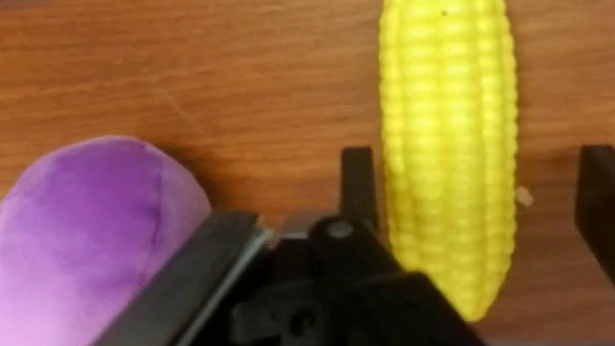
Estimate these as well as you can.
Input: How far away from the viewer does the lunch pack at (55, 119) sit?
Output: not in this picture
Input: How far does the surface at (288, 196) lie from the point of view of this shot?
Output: 220 mm
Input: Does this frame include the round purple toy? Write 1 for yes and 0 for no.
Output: 1
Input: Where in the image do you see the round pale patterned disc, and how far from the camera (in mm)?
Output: not in the image
